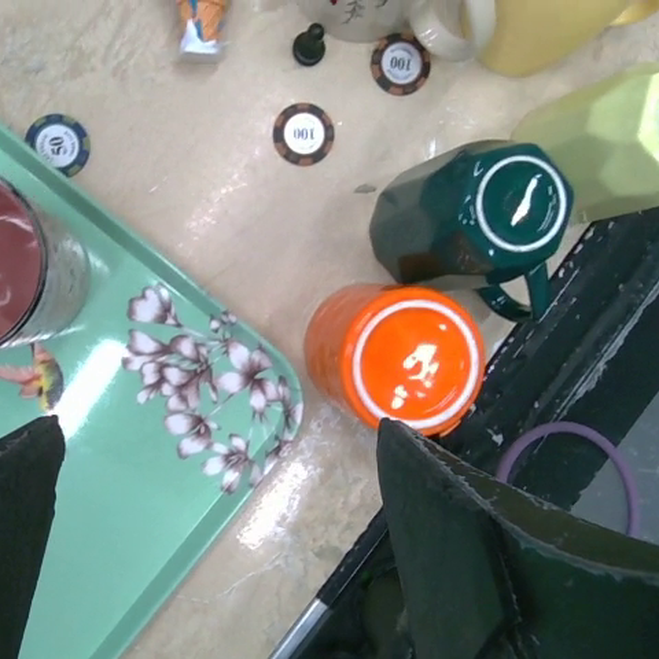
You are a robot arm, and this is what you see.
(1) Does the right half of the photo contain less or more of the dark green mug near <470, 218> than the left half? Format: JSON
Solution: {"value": "more"}
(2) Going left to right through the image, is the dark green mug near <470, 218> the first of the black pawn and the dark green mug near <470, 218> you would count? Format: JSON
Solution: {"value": "no"}
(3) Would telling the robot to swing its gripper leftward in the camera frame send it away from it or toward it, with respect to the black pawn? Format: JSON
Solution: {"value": "away from it"}
